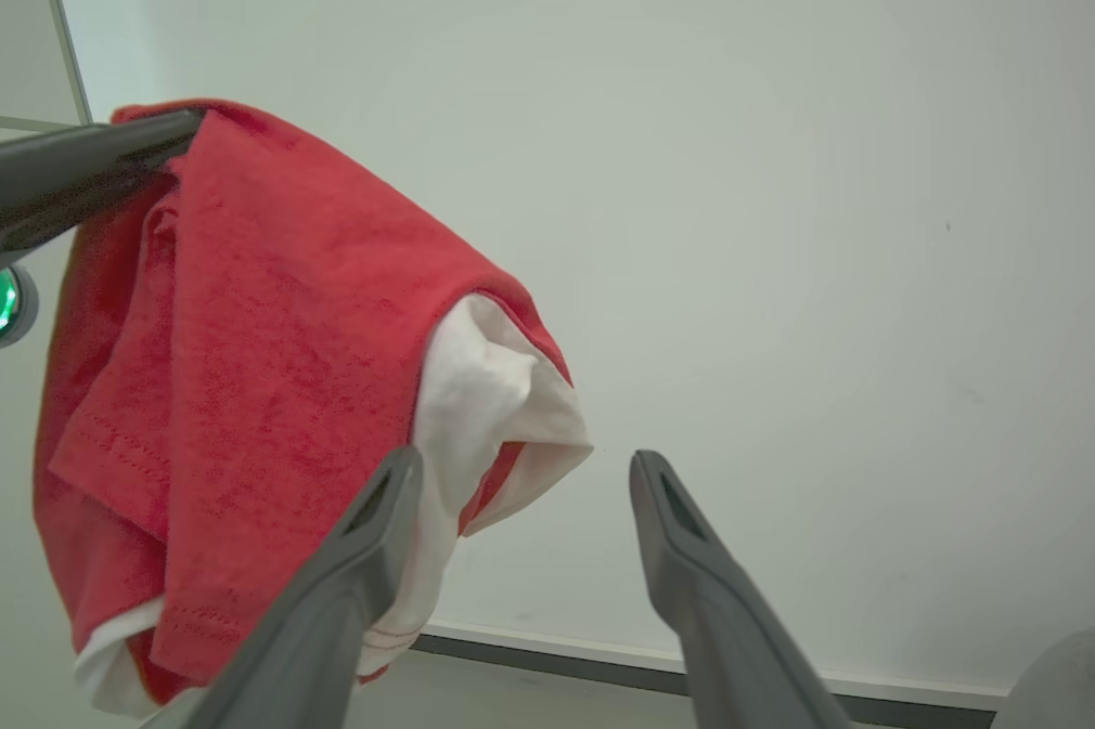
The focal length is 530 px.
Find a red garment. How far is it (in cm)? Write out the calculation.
Pixel: (261, 287)
Edges: (34, 506), (400, 195)
Size in the image = √((400 - 34)² + (506 - 195)²) = 480 px
Actual size ≈ 15.0 cm
Distance = focal length × actual size / size in the image = 530 × 15.0 / 480 = 16.6 cm
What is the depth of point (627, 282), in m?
0.608
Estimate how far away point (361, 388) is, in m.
0.144
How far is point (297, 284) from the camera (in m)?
0.151
